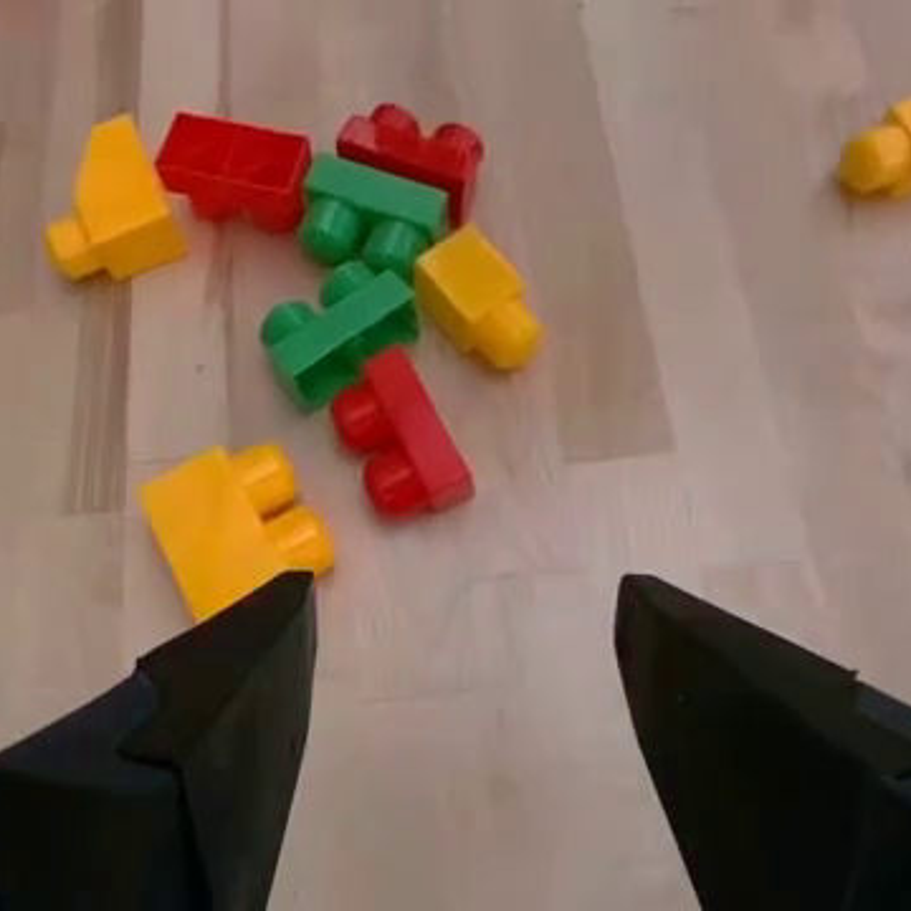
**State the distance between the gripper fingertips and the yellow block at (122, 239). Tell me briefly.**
I'd put it at 12.1 inches.

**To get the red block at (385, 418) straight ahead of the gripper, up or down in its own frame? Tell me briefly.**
It's down.

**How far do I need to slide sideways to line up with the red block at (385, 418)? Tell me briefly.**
0.6 inches to the left, roughly.

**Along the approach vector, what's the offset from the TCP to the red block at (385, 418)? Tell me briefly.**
Close to 8.6 inches.

